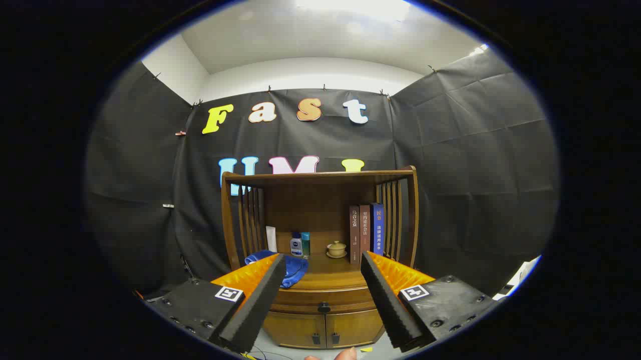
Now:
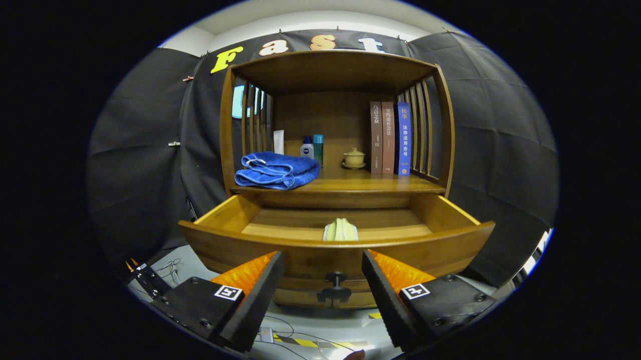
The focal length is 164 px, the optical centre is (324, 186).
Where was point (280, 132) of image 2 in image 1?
[272, 228]
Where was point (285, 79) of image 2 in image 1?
[274, 183]
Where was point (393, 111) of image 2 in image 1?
[370, 214]
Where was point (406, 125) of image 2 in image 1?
[380, 225]
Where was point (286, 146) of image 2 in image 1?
[277, 236]
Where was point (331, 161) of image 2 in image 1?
[317, 249]
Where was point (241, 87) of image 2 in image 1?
[232, 160]
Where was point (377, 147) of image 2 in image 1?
[355, 245]
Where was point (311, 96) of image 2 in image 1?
[298, 190]
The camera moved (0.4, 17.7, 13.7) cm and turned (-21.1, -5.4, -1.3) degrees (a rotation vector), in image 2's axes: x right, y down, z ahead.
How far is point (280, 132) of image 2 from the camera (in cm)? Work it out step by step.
In image 1: (272, 228)
Lens distortion: too large to triangulate
Estimated depth ~ 56.9 cm
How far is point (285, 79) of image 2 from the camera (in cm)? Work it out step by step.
In image 1: (274, 183)
Lens distortion: too large to triangulate
Estimated depth ~ 41.9 cm
